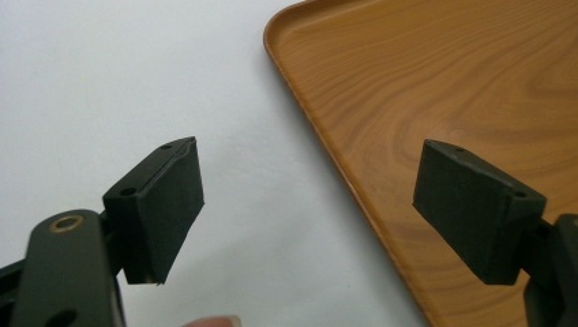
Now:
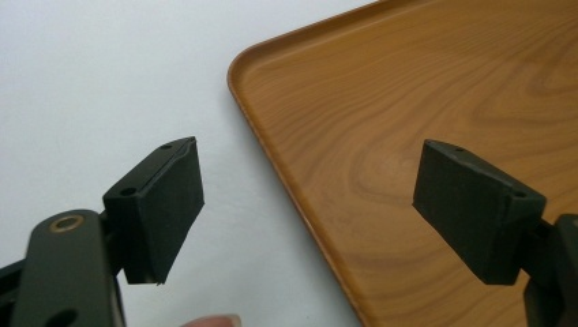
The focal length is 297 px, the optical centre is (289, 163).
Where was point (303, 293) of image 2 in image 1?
[343, 261]
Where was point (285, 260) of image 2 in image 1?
[325, 227]
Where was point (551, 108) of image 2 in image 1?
out of view
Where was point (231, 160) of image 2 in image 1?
[266, 123]
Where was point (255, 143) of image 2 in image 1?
[292, 107]
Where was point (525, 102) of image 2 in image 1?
out of view
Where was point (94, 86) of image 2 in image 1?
[124, 45]
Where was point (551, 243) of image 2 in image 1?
on the gripper
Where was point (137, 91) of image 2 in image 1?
[167, 51]
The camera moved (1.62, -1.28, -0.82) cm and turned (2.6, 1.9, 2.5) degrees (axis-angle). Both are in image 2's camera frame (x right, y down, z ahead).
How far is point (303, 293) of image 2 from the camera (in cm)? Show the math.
Match in image 1: (343, 261)
Lens distortion: small
Without the rotation = (343, 261) rotated by (-2.6, -1.9, -2.5) degrees = (338, 273)
Disparity in x = 338 - 303 = 35 px
Pixels from centre = 338 - 289 = 49 px
Depth = (focal length * move right - pixels from centre * move ahead) / disparity = (297 * 1.62 - 49 * (-0.82)) / 35 = (481.14 - (-40.18)) / 35 = 521.32 / 35 = 14.9 cm
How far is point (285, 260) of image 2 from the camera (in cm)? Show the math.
Match in image 1: (325, 227)
Lens distortion: small
Without the rotation = (325, 227) rotated by (-2.6, -1.9, -2.5) degrees = (318, 240)
Disparity in x = 318 - 285 = 33 px
Pixels from centre = 318 - 289 = 29 px
Depth = (focal length * move right - pixels from centre * move ahead) / disparity = (297 * 1.62 - 29 * (-0.82)) / 33 = (481.14 - (-23.78)) / 33 = 504.92 / 33 = 15.3 cm
